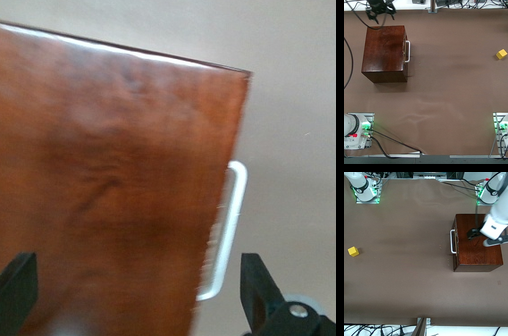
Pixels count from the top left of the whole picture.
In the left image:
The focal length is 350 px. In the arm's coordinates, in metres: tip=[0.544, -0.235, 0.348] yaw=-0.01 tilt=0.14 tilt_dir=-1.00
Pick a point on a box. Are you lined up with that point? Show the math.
Box: pixel (79, 192)
Going straight down, the gripper lands at: (137, 173)
Error right in the picture: about -0.051 m
Error up in the picture: about -0.016 m
Picture right, in the arm's axes = (cos(yaw), sin(yaw)) = (cos(-0.01), sin(-0.01)) = (1.000, -0.010)
Picture up, in the arm's axes = (-sin(yaw), cos(yaw)) = (0.010, 1.000)
Move = error right * picture right + error up * picture up = -0.051 * (1.000, -0.010) + (-0.016) * (0.010, 1.000) = (-0.051, -0.015) m
New position = tip + move = (0.544, -0.235) + (-0.051, -0.015) = (0.493, -0.250) m
Distance to move = sqrt((-0.051)^2 + (-0.015)^2) = 0.053 m
Lined up (within 0.02 m)? 0.053 >= 0.02, so no
